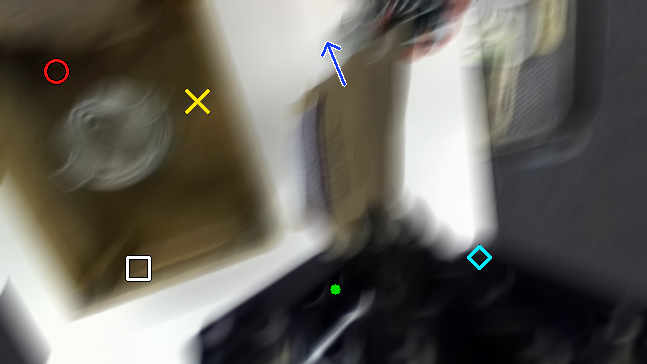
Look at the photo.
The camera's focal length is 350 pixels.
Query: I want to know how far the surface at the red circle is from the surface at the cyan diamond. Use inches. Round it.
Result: 20 inches
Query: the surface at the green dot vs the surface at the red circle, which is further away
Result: the surface at the red circle
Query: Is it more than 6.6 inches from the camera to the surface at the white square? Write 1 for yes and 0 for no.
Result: 1
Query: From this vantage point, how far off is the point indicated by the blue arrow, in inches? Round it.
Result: 19 inches
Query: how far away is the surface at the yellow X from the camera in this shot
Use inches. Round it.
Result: 18 inches
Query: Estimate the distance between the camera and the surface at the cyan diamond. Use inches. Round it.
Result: 5 inches
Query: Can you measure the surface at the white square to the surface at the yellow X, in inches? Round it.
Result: 9 inches
